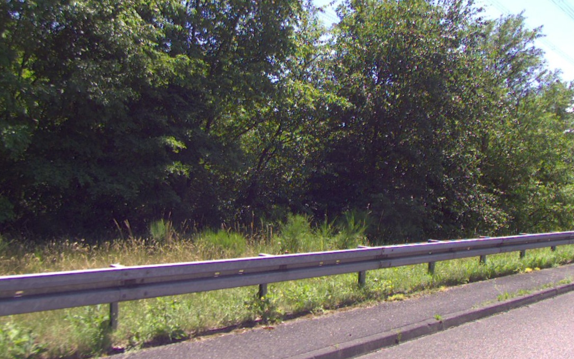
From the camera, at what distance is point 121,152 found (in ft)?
41.6

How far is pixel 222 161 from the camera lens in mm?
13687

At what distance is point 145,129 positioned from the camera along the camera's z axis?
13.2 metres

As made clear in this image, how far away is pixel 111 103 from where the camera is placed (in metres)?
10.8

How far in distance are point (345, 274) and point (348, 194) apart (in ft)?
34.1

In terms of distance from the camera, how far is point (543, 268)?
1124 centimetres

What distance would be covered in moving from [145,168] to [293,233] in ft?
12.7

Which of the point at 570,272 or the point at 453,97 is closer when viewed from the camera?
the point at 570,272

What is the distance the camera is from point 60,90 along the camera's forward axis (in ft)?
35.0

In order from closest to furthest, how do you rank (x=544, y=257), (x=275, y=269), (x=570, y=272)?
(x=275, y=269), (x=570, y=272), (x=544, y=257)

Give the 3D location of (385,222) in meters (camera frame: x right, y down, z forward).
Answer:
(3.04, 1.30, 16.72)

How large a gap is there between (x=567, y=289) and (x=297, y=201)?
8605 millimetres

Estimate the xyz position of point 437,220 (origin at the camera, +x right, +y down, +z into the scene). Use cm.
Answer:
(518, 137, 1888)

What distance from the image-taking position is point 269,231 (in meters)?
14.9

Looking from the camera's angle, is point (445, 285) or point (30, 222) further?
point (30, 222)

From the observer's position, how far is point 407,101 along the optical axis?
734 inches

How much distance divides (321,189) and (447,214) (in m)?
4.41

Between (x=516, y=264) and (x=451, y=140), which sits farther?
(x=451, y=140)

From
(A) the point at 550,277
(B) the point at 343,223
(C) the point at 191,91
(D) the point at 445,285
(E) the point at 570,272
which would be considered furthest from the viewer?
(B) the point at 343,223

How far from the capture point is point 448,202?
1815cm

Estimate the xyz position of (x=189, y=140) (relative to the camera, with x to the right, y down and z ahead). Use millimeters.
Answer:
(-2546, -989, 13478)

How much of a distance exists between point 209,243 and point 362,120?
850cm

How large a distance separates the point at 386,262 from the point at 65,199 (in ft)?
28.4
